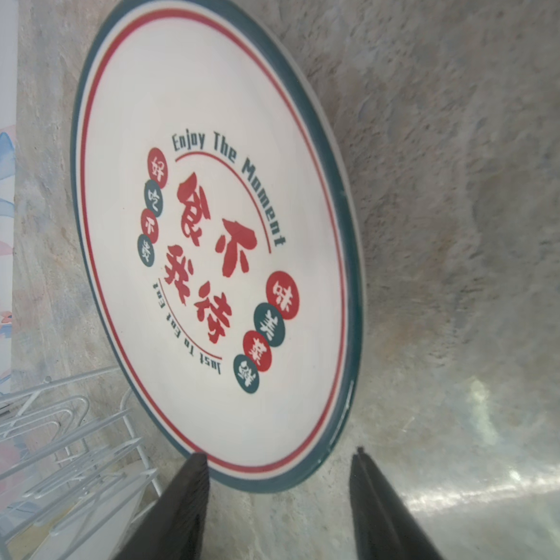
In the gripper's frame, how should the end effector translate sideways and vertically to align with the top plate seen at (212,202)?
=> left by 2.8 centimetres; up by 5.4 centimetres
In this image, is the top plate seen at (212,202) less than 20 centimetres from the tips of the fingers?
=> yes
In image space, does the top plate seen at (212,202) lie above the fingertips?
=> yes
